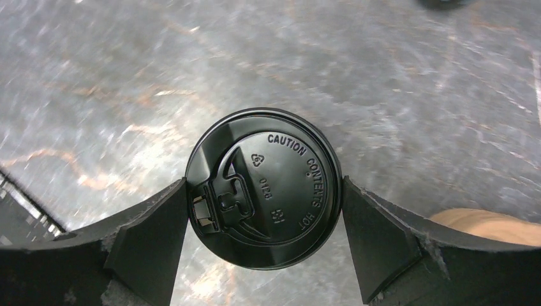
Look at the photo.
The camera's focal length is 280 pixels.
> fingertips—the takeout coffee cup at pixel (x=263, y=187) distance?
0.8 centimeters
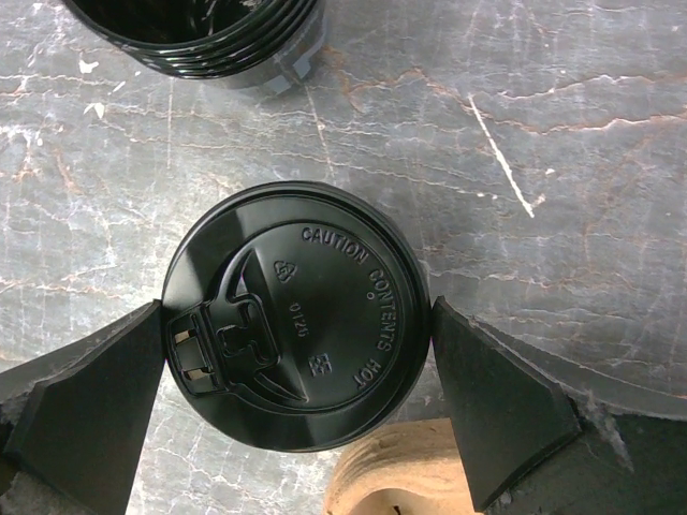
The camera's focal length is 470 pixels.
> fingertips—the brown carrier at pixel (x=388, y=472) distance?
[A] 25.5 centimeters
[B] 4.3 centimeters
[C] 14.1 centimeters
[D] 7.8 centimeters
D
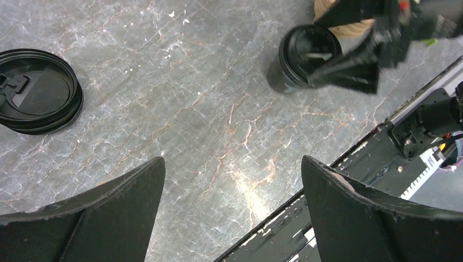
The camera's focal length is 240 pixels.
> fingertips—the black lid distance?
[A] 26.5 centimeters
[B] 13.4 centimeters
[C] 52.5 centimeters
A
